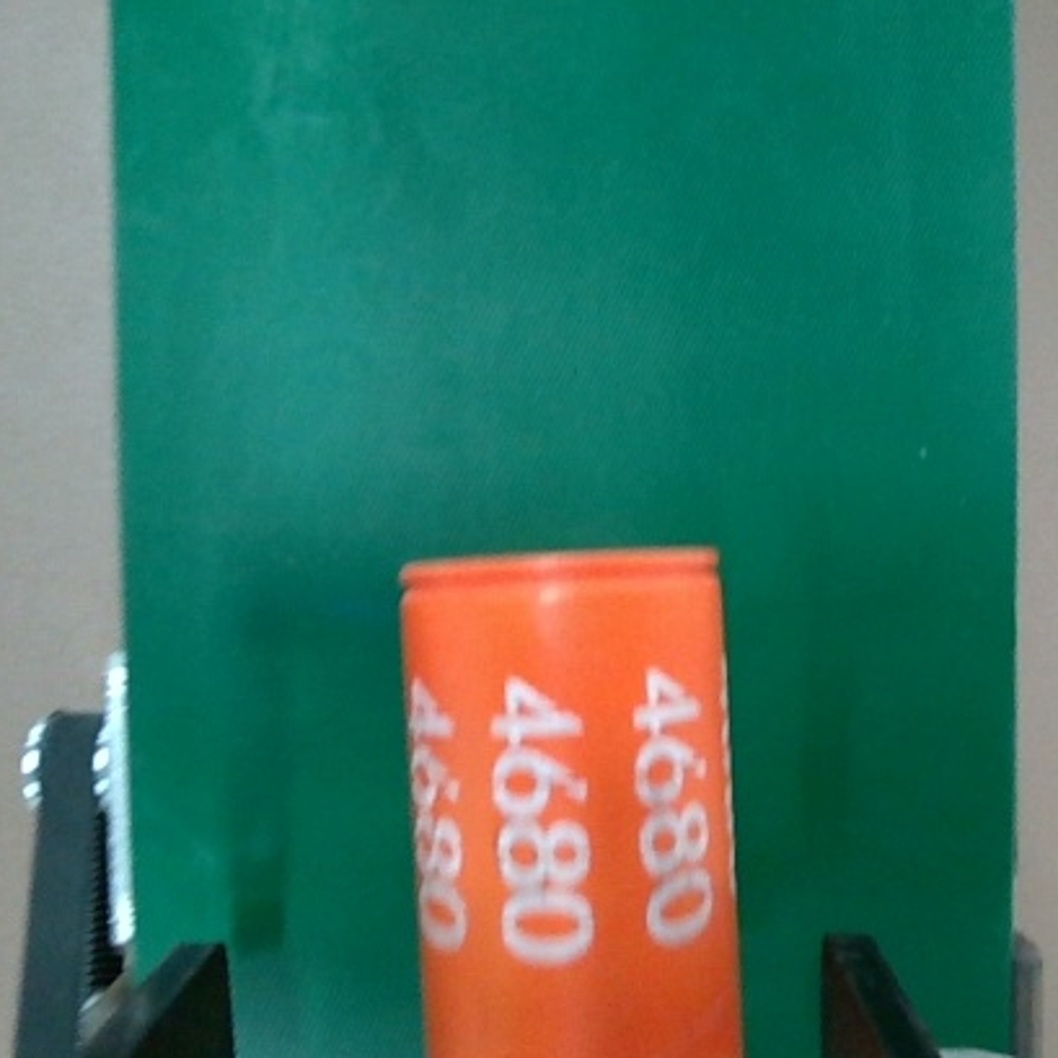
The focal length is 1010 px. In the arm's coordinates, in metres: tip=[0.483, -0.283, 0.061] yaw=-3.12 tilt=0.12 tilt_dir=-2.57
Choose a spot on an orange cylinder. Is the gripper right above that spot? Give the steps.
Orange cylinder: pixel (575, 857)
Spot straight below the gripper: (532, 962)
Gap right in the image: about 0.005 m
Gap up in the image: about 0.029 m
Image right, in the arm's axes = (cos(yaw), sin(yaw)) = (cos(-3.12), sin(-3.12)) = (-1.000, -0.022)
Image up, in the arm's axes = (-sin(yaw), cos(yaw)) = (0.022, -1.000)
Move = gap right * image right + gap up * image up = 0.005 * (-1.000, -0.022) + 0.029 * (0.022, -1.000) = (-0.004, -0.029) m
Target = tip + move = (0.483, -0.283) + (-0.004, -0.029) = (0.479, -0.312) m
Length of the move = sqrt((-0.004)^2 + (-0.029)^2) = 0.029 m
Lined up (within 0.02 m)? 0.029 >= 0.02, so no
